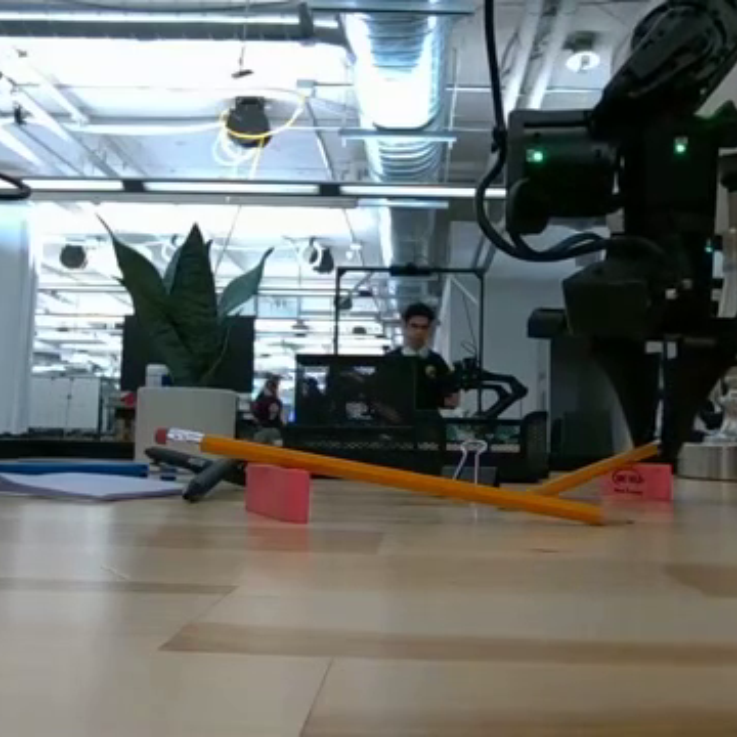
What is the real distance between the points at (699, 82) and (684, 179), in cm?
5.8
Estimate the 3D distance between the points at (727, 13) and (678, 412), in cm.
23.9
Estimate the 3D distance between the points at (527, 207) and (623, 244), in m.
0.063
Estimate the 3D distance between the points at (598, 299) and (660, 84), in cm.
13.6
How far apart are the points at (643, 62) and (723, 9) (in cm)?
6.4
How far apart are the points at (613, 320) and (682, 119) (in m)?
0.134
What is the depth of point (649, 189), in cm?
39.9
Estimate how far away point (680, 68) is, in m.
0.387
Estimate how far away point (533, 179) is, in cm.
40.5
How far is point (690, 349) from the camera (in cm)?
40.0
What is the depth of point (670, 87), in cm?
40.0
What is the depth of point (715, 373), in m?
0.424
